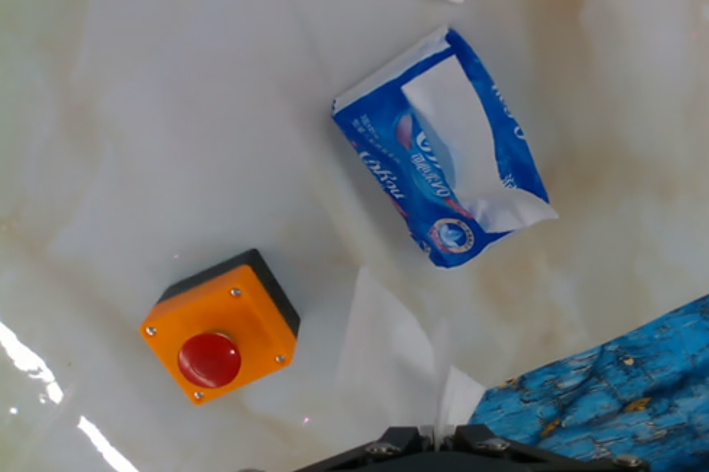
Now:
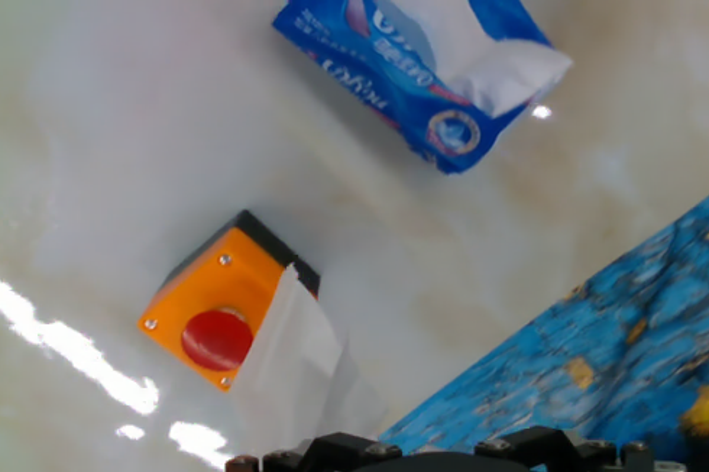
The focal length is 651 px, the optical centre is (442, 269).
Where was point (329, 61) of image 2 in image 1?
[366, 153]
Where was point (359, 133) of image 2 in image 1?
[370, 212]
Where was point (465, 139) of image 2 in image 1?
[459, 243]
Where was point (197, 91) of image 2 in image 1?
[246, 145]
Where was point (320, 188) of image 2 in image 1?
[324, 247]
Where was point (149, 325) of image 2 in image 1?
[149, 331]
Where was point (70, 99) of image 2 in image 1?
[134, 122]
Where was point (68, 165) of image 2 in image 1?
[111, 174]
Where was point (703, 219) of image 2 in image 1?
[625, 348]
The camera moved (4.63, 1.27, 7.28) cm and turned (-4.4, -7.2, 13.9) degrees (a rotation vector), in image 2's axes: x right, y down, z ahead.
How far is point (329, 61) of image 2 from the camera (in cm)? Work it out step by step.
Same point in image 1: (366, 153)
Lens distortion: small
With the camera's turn undone = (366, 153) rotated by (4.4, 7.2, -13.9) degrees = (415, 114)
Disparity in x = 415 - 329 = 86 px
Pixels from centre = 415 - 442 = -27 px
Depth = (focal length × move right - pixels from centre × move ahead) / disparity = (651 × 4.63 - (-27) × 7.28) / 86 = (3014.13 - (-196.56)) / 86 = 3210.69 / 86 = 37.3 cm
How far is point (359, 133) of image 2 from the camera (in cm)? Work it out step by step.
Same point in image 1: (370, 212)
Lens distortion: small
With the camera's turn undone = (370, 212) rotated by (4.4, 7.2, -13.9) degrees = (433, 171)
Disparity in x = 433 - 359 = 74 px
Pixels from centre = 433 - 442 = -9 px
Depth = (focal length × move right - pixels from centre × move ahead) / disparity = (651 × 4.63 - (-9) × 7.28) / 74 = (3014.13 - (-65.52)) / 74 = 3079.65 / 74 = 41.6 cm
